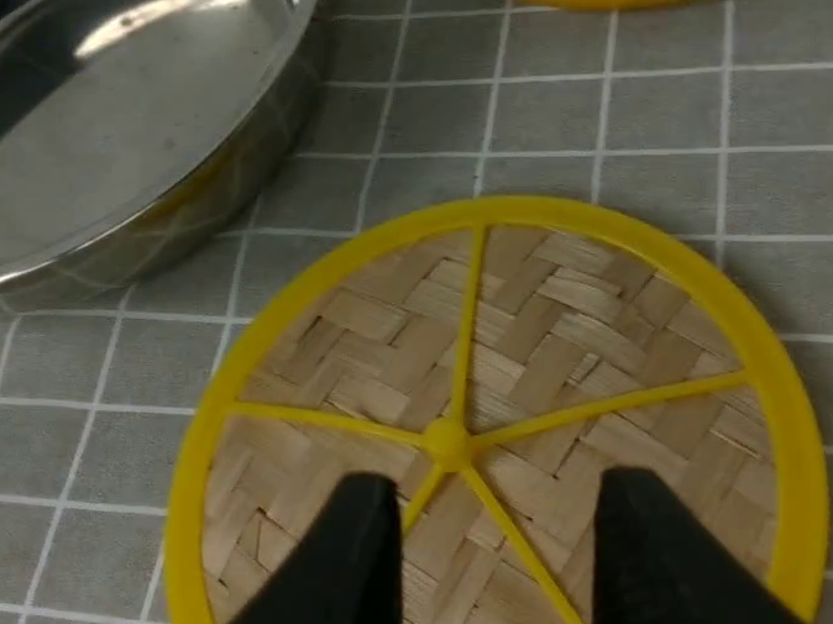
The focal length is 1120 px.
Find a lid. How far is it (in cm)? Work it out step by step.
Position in the image: (579, 340)
Opposite edges: (183, 441), (821, 441)
Size in the image = 821 − 183 = 638 px
Real size ≈ 22.4 cm
Depth = focal length × real size / size in the image = 1120 × 22.4 / 638 = 39.3 cm
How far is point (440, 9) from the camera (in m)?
0.51
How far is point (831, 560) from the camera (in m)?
0.34
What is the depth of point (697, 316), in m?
0.38
